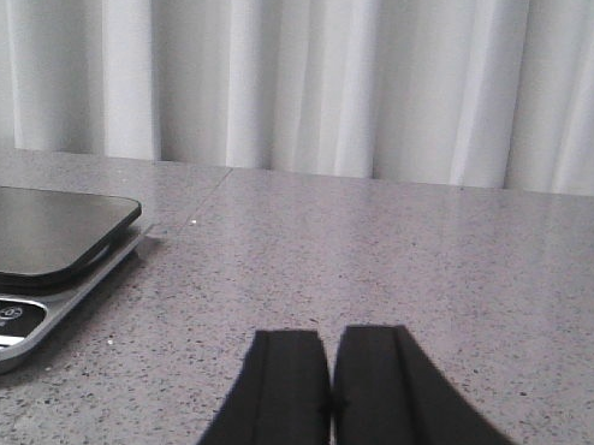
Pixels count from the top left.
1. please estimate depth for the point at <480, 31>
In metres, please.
0.679 metres
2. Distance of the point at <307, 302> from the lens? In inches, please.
16.0 inches
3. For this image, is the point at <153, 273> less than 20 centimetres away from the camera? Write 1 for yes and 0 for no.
0
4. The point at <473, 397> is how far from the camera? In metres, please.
0.315 metres
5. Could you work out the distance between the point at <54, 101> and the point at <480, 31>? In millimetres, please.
529 millimetres
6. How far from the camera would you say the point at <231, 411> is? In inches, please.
3.3 inches
